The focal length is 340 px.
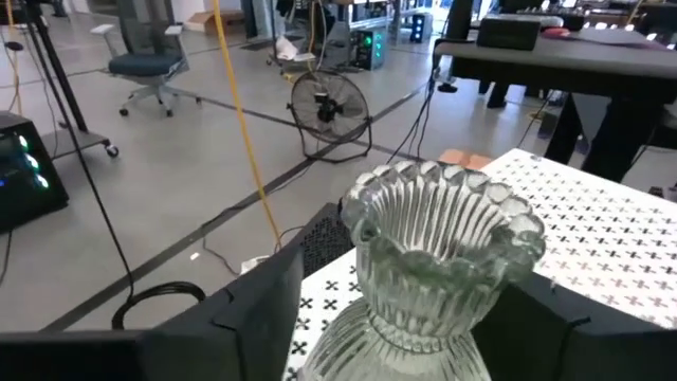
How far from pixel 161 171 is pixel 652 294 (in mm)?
2406

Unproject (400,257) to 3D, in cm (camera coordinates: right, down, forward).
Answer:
(1.1, 1.2, 6.6)

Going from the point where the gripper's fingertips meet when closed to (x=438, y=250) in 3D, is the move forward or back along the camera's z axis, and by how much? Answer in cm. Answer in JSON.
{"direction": "back", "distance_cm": 2.5}

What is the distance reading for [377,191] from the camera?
78mm

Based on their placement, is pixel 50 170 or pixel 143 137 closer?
pixel 50 170

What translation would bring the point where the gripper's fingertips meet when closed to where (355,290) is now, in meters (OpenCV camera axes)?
(-0.003, 0.025, 0.045)

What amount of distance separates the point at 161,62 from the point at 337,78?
1.648 meters

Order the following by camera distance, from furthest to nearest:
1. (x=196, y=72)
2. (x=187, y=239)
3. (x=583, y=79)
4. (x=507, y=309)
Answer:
(x=196, y=72), (x=187, y=239), (x=583, y=79), (x=507, y=309)

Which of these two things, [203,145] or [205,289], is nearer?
[205,289]

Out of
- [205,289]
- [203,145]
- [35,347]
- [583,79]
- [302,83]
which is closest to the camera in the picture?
[35,347]

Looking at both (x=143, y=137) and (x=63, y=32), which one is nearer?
(x=143, y=137)

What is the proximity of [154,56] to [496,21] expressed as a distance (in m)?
3.109

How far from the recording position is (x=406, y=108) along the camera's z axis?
3.236m

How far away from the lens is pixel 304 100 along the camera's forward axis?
2.304 m

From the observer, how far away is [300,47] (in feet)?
14.741

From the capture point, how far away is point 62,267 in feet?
4.804

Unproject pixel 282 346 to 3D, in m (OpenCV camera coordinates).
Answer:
(-0.015, 0.038, 0.085)

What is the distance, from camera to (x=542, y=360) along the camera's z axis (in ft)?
0.212

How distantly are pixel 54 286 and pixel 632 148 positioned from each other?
1.933 meters

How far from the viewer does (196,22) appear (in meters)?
5.764

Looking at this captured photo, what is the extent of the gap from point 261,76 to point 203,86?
2.209 ft

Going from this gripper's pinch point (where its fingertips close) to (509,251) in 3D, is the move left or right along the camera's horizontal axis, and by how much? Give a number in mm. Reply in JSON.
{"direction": "right", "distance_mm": 23}

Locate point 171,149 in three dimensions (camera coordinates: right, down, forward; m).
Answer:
(-1.211, -0.316, 2.438)

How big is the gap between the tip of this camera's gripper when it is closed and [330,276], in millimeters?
58

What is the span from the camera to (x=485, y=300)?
71 millimetres

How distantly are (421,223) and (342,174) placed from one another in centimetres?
212.7

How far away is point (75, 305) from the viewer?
51.23 inches
